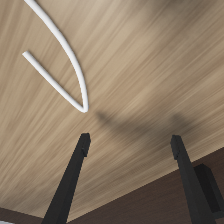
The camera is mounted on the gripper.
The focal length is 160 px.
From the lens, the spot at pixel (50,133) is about 21.3 cm away.
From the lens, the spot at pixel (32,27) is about 13.2 cm away.
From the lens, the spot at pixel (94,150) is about 22.9 cm away.
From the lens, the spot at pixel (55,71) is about 15.5 cm away.
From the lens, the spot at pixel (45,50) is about 14.3 cm away.
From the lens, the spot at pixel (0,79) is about 16.7 cm away.
